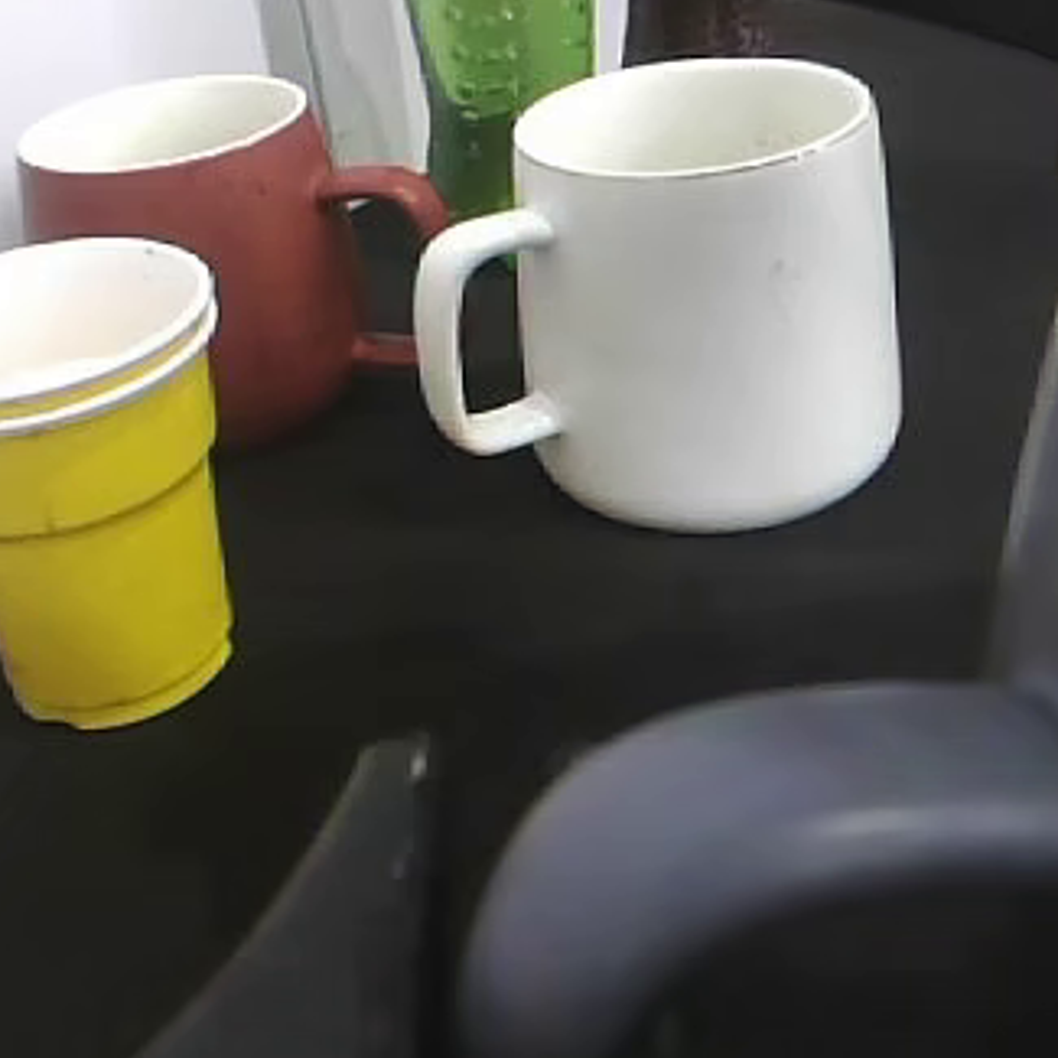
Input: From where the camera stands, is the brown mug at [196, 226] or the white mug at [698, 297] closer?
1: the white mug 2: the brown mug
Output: 1: the white mug
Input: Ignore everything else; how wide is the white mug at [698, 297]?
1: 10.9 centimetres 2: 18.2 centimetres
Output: 1: 10.9 centimetres
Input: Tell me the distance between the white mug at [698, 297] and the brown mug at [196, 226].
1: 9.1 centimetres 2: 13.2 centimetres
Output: 2: 13.2 centimetres
